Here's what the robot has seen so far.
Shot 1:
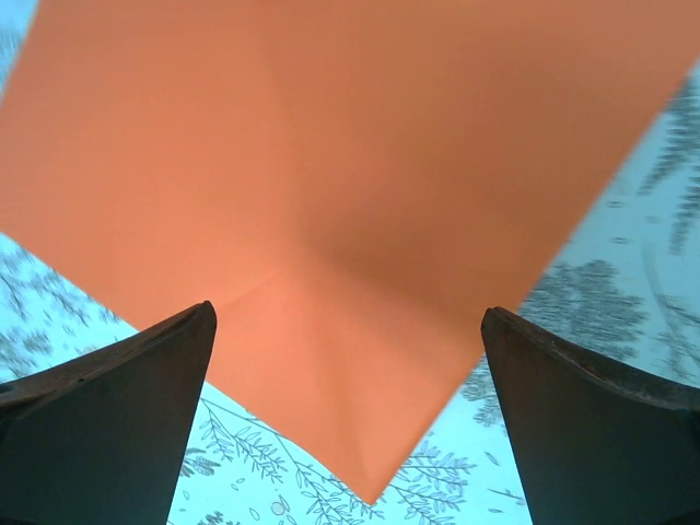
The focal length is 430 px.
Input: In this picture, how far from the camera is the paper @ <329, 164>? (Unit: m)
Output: 0.201 m.
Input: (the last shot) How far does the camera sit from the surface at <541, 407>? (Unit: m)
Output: 0.104 m.
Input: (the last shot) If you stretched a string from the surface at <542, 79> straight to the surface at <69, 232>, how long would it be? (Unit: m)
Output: 0.246 m.
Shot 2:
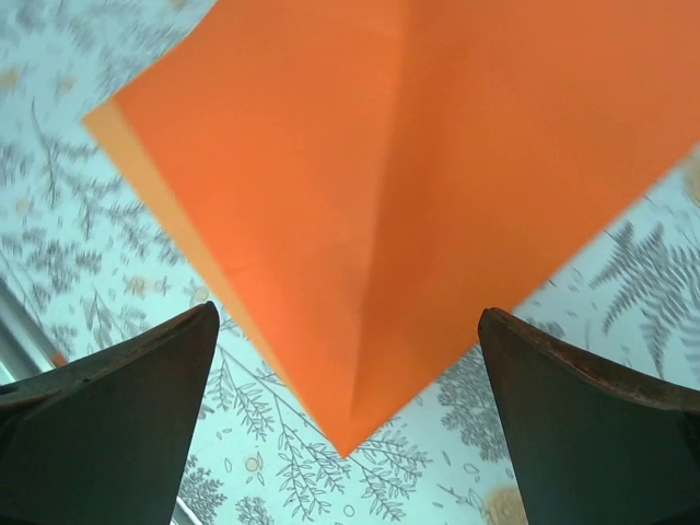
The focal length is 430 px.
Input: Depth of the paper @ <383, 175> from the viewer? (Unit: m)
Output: 0.277 m.
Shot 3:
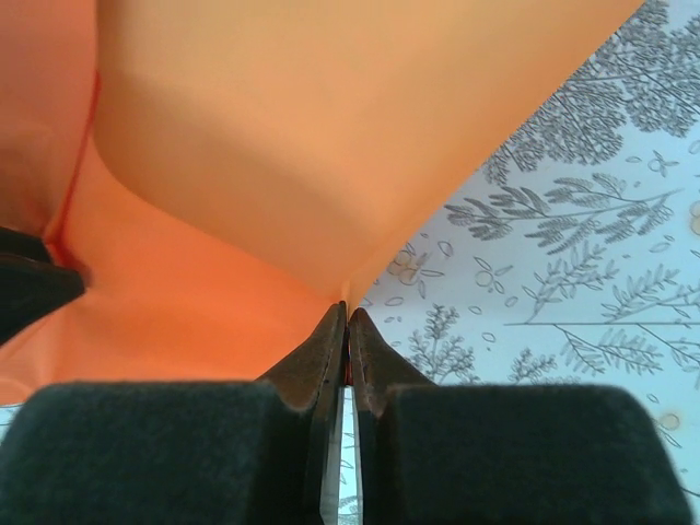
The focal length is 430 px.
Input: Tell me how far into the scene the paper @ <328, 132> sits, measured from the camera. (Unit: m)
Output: 0.207 m.
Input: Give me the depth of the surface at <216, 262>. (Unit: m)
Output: 0.216 m.
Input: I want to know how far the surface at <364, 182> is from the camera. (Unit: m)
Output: 0.208 m.
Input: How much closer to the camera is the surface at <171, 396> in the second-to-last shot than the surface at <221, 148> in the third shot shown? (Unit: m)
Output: 0.097 m.
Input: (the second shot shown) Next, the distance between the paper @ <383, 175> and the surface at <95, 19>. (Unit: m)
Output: 0.234 m.
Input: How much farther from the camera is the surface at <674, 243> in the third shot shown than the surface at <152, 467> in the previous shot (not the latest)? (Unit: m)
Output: 0.104 m.
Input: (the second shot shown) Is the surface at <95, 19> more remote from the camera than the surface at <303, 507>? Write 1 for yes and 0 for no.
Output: 1
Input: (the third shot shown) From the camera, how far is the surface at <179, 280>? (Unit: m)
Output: 0.216 m.
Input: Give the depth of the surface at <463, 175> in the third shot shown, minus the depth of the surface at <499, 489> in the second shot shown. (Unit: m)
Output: -0.037 m.
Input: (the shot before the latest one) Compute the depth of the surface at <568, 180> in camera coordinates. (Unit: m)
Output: 0.272 m.
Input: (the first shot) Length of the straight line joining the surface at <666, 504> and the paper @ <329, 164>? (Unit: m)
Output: 0.169 m.
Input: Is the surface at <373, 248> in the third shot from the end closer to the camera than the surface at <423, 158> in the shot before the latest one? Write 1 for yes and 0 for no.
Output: 1
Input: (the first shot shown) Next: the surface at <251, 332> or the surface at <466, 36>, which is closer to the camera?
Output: The surface at <466, 36>.
